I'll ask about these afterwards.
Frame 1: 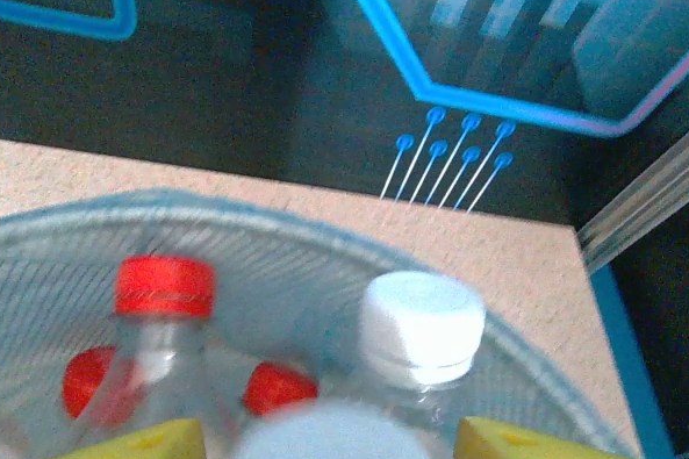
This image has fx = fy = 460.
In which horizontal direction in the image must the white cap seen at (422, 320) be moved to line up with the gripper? left
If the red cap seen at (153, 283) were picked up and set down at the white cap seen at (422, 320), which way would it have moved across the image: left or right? right
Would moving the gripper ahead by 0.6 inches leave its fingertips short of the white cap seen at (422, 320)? Yes
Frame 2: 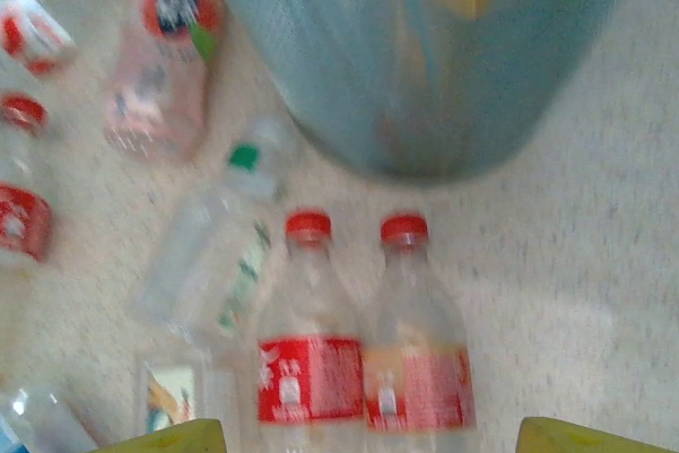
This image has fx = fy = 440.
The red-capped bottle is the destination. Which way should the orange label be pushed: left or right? left
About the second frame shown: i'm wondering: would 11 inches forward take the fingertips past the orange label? Yes
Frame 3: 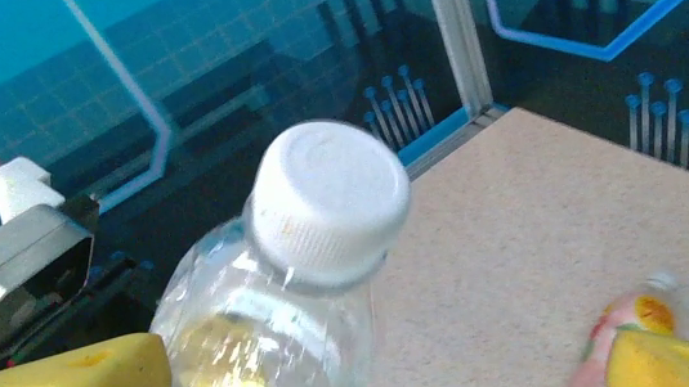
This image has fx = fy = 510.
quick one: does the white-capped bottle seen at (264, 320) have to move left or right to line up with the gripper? right
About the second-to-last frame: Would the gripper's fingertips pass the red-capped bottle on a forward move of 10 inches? Yes
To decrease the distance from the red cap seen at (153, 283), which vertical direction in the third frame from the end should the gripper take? up
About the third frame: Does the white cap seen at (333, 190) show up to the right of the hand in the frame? No
